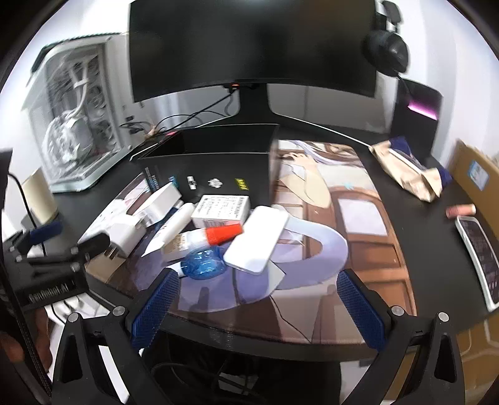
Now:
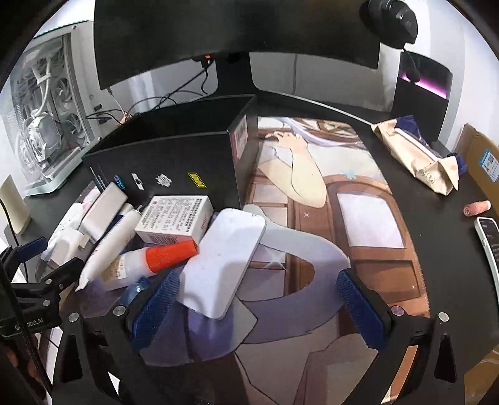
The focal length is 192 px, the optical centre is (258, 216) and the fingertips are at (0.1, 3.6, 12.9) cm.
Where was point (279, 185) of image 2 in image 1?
[296, 192]
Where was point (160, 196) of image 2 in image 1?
[209, 195]
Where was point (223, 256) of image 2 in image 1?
[260, 235]
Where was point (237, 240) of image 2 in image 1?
[269, 225]
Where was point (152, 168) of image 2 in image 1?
[203, 174]
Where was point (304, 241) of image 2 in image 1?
[315, 228]
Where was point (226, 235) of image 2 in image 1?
[261, 223]
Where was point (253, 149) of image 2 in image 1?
[276, 166]
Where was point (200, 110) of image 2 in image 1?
[237, 132]
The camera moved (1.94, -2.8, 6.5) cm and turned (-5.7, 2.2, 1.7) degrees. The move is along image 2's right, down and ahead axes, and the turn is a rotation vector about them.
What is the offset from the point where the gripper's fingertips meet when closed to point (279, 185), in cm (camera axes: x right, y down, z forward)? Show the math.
Same point in image 1: (296, 192)
Lens distortion: too large to triangulate
Depth ~ 18.5 cm
Right of the camera = (x - centre x) * depth / focal length = (279 - 258) * 18.5 / 192 = 2.0 cm
Down from the camera = (y - centre y) * depth / focal length = (185 - 216) * 18.5 / 192 = -3.0 cm
Offset = (right, down, depth) - fingertips = (2.0, -3.0, 18.5) - (0.1, 3.6, 12.9) = (1.9, -6.6, 5.6) cm
Would closing now pinch that exact spot? no
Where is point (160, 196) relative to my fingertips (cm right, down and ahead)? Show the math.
Same point in image 1: (209, 195)
Lens distortion: too large to triangulate
Depth ~ 15.6 cm
Right of the camera ~ -8.8 cm
Down from the camera ~ -1.8 cm
Offset = (right, down, depth) - fingertips = (-8.8, -1.8, 15.6) - (0.1, 3.6, 12.9) = (-8.9, -5.4, 2.7) cm
Would closing now pinch that exact spot? no
